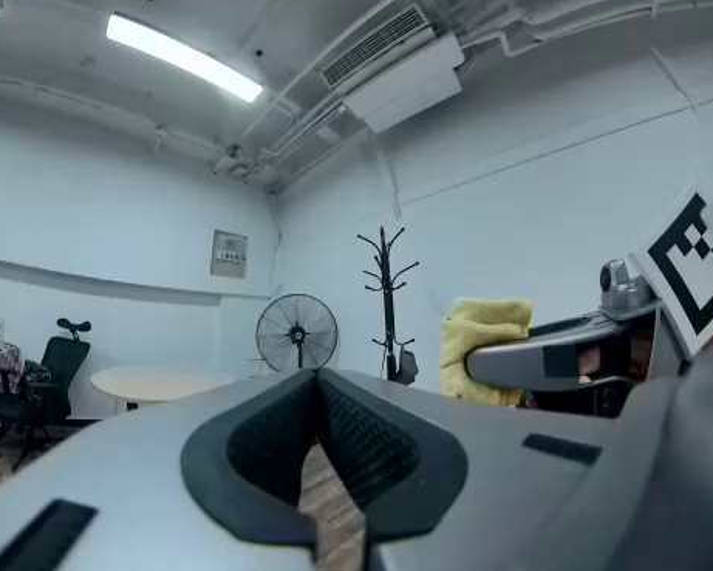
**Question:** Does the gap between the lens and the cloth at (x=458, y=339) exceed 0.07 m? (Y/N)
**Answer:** Y

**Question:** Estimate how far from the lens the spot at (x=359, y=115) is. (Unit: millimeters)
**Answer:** 1772 mm

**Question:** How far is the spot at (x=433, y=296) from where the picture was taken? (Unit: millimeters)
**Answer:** 1879 mm

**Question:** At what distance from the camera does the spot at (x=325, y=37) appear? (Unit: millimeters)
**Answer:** 1325 mm

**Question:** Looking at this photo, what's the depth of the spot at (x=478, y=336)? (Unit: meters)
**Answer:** 0.155 m

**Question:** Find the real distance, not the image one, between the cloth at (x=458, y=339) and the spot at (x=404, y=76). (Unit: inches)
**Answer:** 81.7 in

